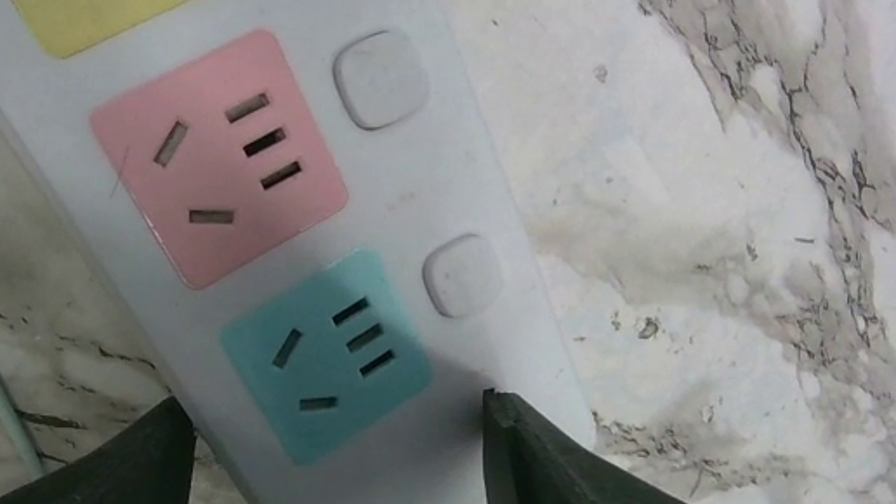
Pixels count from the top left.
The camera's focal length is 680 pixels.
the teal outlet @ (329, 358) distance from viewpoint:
13 centimeters
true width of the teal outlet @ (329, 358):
3 centimeters
